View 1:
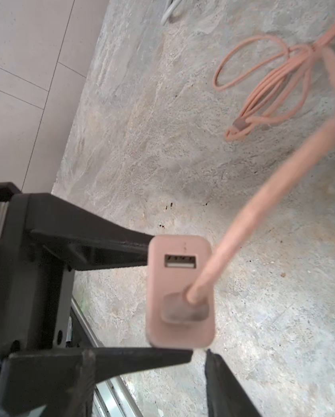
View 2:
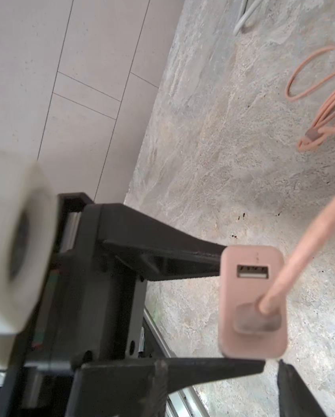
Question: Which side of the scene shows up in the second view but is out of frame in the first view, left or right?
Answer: left

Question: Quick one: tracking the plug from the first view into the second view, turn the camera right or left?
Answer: right

